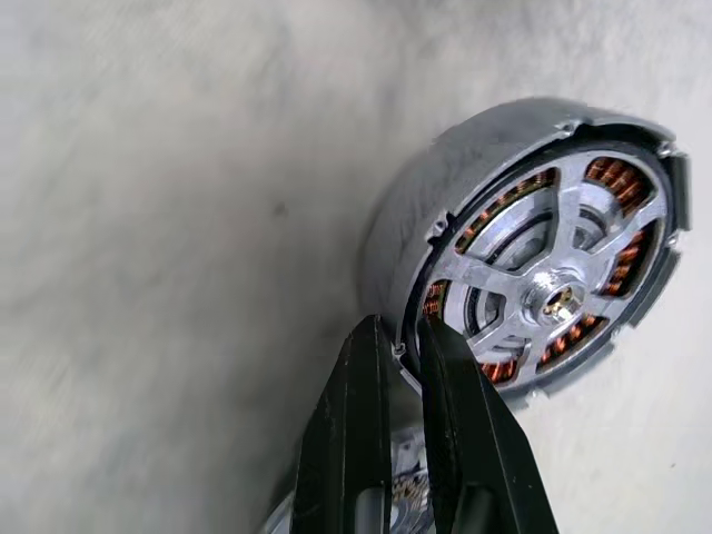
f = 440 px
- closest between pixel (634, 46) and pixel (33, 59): Pixel (33, 59).
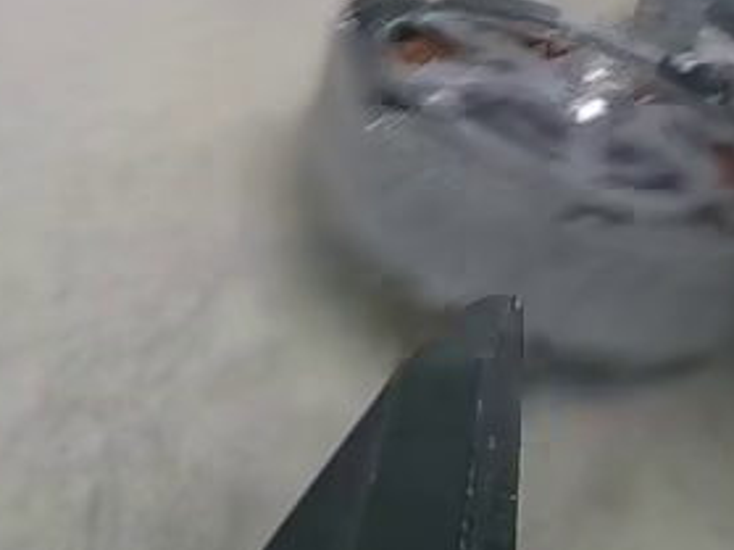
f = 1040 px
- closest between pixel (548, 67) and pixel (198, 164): Pixel (548, 67).
